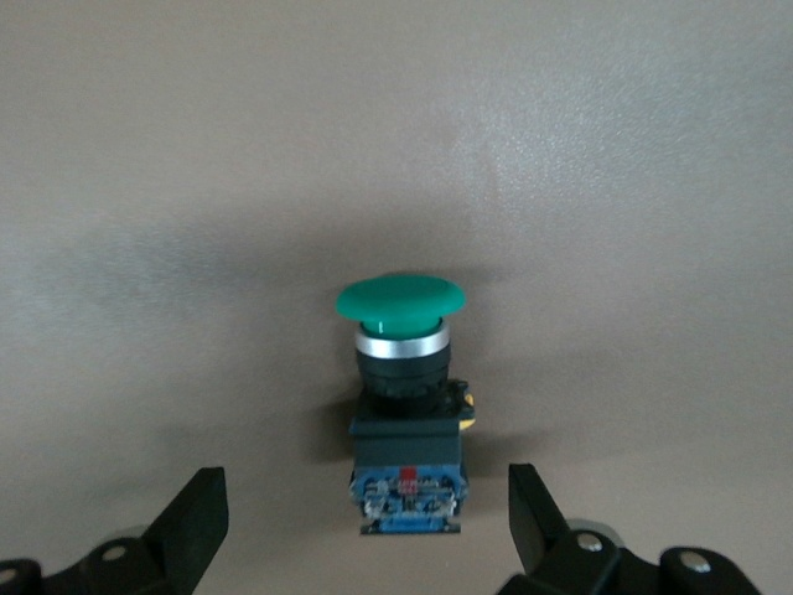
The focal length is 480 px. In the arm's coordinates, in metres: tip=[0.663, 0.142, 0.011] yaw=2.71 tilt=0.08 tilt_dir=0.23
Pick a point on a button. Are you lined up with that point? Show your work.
Button: at (400, 409)
Where the gripper would land: (368, 474)
Gap right in the picture: about 0.012 m
Gap up in the picture: about 0.029 m
Picture right, in the arm's axes = (cos(yaw), sin(yaw)) = (cos(2.71), sin(2.71)) = (-0.908, 0.418)
Picture up, in the arm's axes = (-sin(yaw), cos(yaw)) = (-0.418, -0.908)
Move = gap right * picture right + gap up * picture up = 0.012 * (-0.908, 0.418) + 0.029 * (-0.418, -0.908) = (-0.023, -0.021) m
New position = tip + move = (0.663, 0.142) + (-0.023, -0.021) = (0.640, 0.121) m
Length of the move = sqrt((-0.023)^2 + (-0.021)^2) = 0.031 m
Lined up (within 0.02 m)? 0.031 >= 0.02, so no
